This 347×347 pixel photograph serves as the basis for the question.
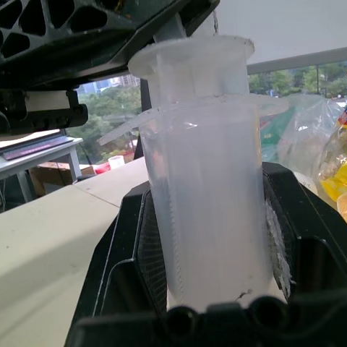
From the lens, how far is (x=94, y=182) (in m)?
0.613

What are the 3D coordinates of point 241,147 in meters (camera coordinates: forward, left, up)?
(0.074, -0.018, 0.007)

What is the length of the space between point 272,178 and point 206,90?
3.0 centimetres

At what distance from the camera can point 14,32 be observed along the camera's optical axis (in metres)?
0.075

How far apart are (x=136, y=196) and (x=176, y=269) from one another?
0.024 meters

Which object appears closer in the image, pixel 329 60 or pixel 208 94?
pixel 208 94

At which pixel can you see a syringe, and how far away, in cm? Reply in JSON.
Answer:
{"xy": [202, 195], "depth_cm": 7.4}

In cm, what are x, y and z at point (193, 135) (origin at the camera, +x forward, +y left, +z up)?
(7.1, -0.5, 1.0)

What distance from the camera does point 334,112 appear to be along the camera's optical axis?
39.8 cm

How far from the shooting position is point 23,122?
0.104 m

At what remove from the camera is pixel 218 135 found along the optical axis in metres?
0.071

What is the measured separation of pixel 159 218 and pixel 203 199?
1.4 centimetres

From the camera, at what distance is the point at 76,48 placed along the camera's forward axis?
7.1 cm

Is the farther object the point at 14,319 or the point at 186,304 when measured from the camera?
the point at 14,319

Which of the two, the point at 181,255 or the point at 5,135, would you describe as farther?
the point at 5,135

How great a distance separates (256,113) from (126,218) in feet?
0.144

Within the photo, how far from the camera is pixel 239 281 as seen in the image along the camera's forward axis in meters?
0.079

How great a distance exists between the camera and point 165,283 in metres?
0.079
